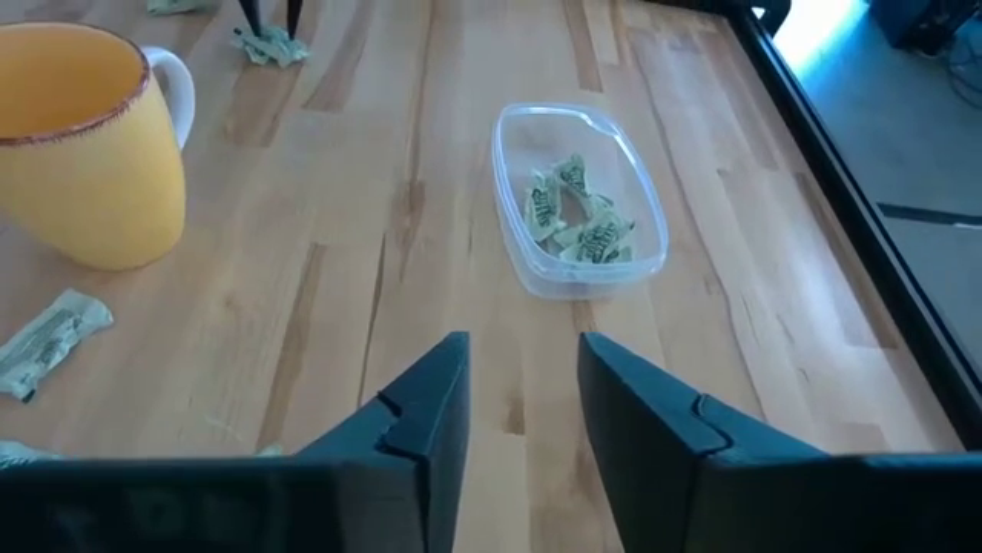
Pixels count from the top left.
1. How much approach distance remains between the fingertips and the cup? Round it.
Counting only the direction the gripper points, the cup is ahead of the jaw tips by 11 cm.
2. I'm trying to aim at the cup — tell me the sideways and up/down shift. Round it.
To point right at the cup, I need to shift 17 cm to the left and 4 cm up.
